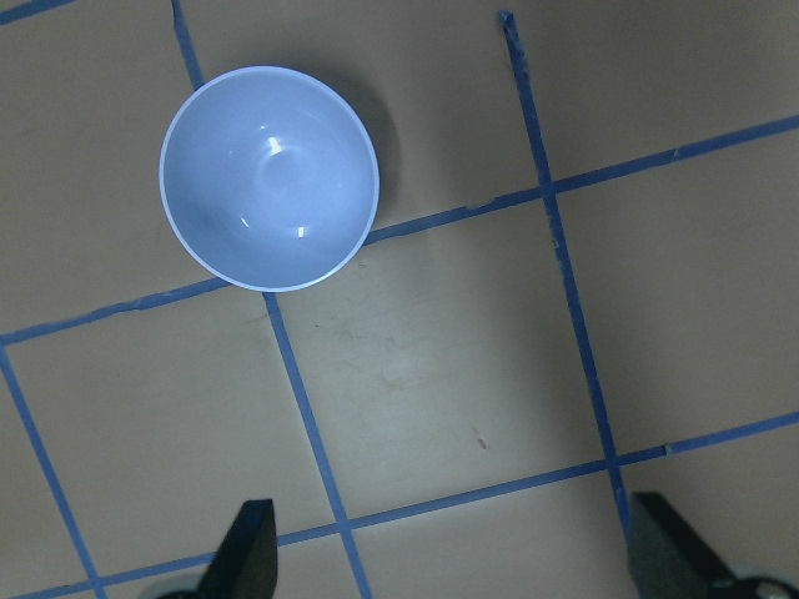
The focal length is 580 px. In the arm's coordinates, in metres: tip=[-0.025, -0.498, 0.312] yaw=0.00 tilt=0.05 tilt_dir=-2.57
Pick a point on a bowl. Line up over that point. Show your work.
Bowl: at (267, 169)
Spot straight below the gripper: (436, 317)
Error right in the image ≈ -0.129 m
Error up in the image ≈ 0.122 m
Image right, in the arm's axes = (cos(yaw), sin(yaw)) = (cos(0.00), sin(0.00)) = (1.000, 0.000)
Image up, in the arm's axes = (-sin(yaw), cos(yaw)) = (0.000, 1.000)
Move = error right × image right + error up × image up = -0.129 × (1.000, 0.000) + 0.122 × (0.000, 1.000) = (-0.129, 0.122) m
Goal = tip + move = (-0.025, -0.498) + (-0.129, 0.122) = (-0.154, -0.376) m
Distance to move = √((-0.129)² + 0.122²) = 0.178 m
Lined up before moving (within 0.02 m)? 0.178 ≥ 0.02, so no
